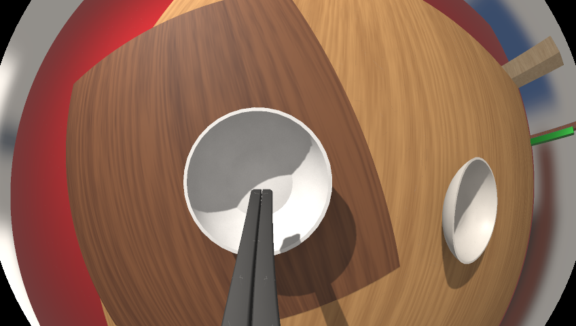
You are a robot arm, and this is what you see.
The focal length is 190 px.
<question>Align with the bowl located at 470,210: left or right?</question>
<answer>Easy: right.</answer>
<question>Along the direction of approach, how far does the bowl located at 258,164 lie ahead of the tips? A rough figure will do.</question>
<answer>Still 5 cm.</answer>
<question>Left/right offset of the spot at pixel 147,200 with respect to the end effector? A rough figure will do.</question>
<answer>Looks like 13 cm to the left.</answer>
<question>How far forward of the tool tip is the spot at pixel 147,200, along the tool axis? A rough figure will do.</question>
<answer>2 cm.</answer>
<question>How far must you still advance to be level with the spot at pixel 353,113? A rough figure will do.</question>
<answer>The spot at pixel 353,113: 9 cm.</answer>
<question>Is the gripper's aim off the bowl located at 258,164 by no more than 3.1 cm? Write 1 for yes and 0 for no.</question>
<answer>1</answer>
